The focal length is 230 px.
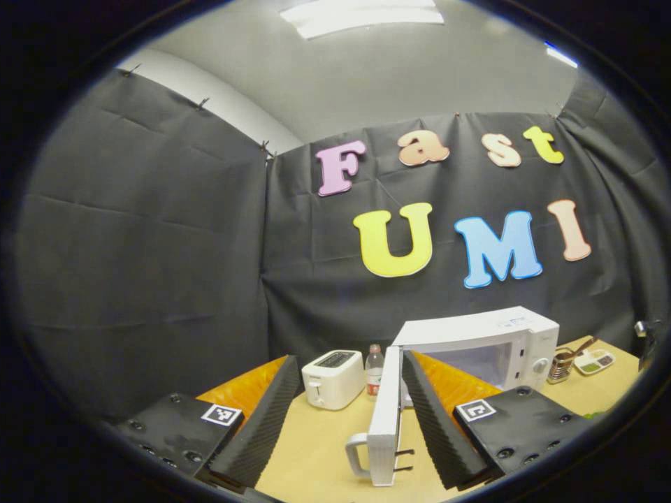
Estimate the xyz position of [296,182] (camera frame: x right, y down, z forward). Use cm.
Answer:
(-22.9, -45.4, 123.0)

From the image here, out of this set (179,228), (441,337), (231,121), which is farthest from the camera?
(231,121)

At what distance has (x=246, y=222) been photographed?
109.0cm

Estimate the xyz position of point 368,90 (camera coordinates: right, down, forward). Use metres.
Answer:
(0.319, -1.987, 1.804)

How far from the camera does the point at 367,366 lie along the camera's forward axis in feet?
2.034

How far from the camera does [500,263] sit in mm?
723

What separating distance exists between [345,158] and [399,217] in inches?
21.05

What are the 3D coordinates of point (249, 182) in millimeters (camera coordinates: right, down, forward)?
(-496, -448, 1165)

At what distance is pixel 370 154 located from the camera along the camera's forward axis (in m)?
1.089

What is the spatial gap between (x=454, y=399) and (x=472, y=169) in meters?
1.094

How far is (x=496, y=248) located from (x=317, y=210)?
866mm

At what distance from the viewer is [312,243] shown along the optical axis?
1.078 meters

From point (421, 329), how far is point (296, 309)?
0.619 meters

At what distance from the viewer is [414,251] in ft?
2.881

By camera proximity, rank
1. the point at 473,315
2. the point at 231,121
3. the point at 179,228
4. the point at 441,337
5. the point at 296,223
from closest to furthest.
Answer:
the point at 441,337
the point at 473,315
the point at 179,228
the point at 296,223
the point at 231,121

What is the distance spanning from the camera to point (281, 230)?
115.9cm

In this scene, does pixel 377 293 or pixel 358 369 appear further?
pixel 377 293

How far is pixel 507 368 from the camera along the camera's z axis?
0.374 meters

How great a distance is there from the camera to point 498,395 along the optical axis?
0.059 m

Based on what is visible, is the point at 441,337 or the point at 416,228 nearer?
the point at 441,337

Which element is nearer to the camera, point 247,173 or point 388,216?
point 388,216

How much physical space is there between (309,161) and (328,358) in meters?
1.180

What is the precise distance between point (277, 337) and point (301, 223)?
0.669 meters
